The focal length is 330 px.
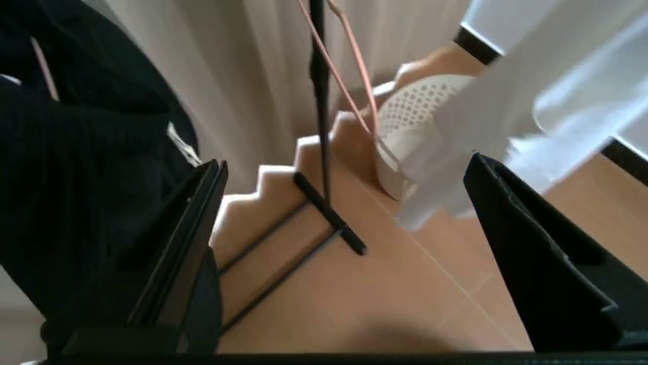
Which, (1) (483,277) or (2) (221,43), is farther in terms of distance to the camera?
(1) (483,277)

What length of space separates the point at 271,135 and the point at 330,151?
0.374 meters

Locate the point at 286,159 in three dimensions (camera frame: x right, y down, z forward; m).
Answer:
(-0.135, -0.089, 1.273)

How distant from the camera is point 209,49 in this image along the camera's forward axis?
2.294ft

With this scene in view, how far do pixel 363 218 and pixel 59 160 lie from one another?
1099 mm

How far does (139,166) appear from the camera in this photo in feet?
1.033

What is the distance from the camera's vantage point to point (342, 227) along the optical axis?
1228mm

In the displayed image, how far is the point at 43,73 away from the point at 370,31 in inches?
34.24

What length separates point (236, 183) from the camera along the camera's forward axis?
1184mm

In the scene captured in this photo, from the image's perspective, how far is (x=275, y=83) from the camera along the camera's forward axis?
89.8cm

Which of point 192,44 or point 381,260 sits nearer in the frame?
point 192,44

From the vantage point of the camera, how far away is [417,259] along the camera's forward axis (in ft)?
3.956

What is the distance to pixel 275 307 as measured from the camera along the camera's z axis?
1153 mm

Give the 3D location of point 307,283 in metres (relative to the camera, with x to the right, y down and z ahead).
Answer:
(-0.050, 0.360, 1.183)

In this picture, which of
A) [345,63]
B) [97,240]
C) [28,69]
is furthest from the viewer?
[345,63]

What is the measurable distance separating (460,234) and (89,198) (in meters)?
1.222

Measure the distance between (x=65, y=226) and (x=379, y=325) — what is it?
1067 mm

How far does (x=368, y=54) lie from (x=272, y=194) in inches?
24.58

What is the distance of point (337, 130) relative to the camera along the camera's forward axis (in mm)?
1433

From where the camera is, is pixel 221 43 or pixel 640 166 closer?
pixel 221 43

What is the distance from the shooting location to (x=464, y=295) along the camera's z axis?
114.6 cm

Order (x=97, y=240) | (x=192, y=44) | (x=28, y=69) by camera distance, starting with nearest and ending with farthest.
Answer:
(x=97, y=240), (x=28, y=69), (x=192, y=44)

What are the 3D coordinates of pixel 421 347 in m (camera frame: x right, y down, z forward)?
(0.332, 0.542, 1.081)
